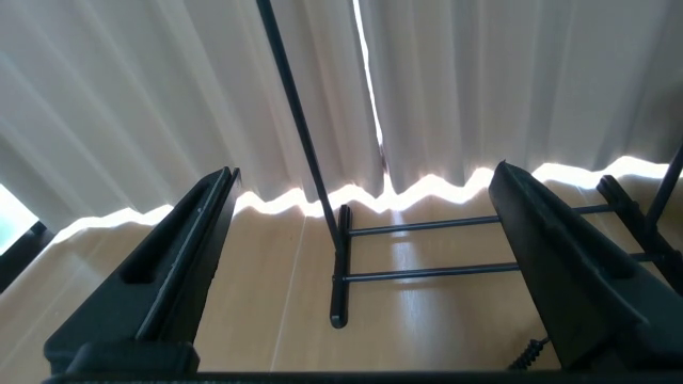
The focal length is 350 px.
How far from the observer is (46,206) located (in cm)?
134.1

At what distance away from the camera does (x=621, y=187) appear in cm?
91.7

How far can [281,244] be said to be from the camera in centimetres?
106.5

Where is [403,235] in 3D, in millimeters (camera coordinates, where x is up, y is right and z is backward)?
(-122, 183, -980)

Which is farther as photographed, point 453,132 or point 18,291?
point 18,291

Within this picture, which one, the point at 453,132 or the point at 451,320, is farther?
the point at 453,132

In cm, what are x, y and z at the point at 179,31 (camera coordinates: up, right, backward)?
(39.9, -39.5, -87.8)

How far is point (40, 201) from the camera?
4.330 feet

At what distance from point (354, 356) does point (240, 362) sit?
276mm

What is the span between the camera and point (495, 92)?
2.930 feet

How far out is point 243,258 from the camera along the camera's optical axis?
1.062 metres

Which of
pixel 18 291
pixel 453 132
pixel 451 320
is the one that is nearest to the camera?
pixel 451 320

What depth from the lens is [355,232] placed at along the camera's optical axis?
3.336ft

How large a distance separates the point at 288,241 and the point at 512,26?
0.798m

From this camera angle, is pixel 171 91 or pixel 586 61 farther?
pixel 171 91

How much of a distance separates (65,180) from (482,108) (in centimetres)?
145.4

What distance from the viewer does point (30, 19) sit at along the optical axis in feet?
2.943

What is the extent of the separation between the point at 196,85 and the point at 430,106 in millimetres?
650

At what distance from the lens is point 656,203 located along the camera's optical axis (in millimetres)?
759

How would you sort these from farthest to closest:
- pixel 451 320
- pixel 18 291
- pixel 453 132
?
pixel 18 291, pixel 453 132, pixel 451 320

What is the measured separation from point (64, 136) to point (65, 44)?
35.2 cm

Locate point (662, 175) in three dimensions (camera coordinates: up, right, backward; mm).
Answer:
(40, 839, -905)

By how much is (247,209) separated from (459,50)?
815 mm
